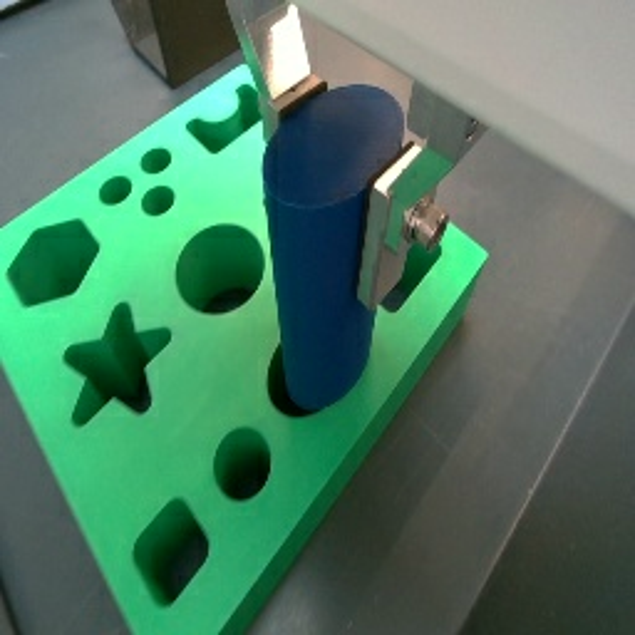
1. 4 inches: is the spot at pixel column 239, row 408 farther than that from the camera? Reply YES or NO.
YES.
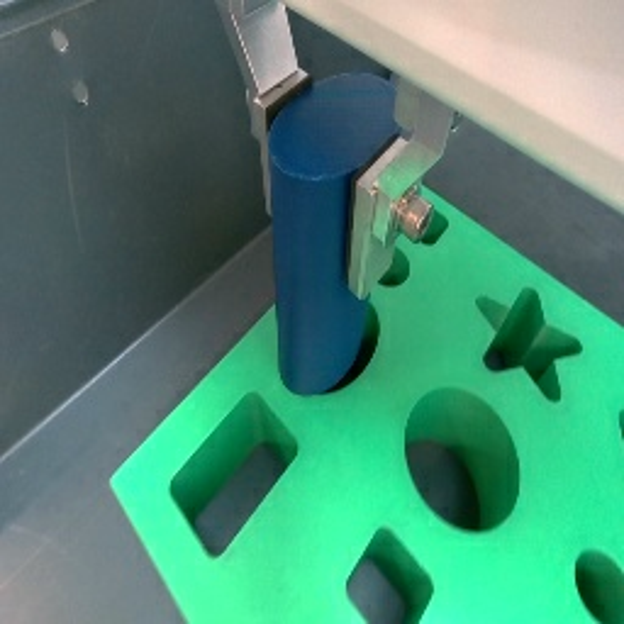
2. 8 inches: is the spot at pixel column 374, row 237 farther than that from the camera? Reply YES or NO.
NO.
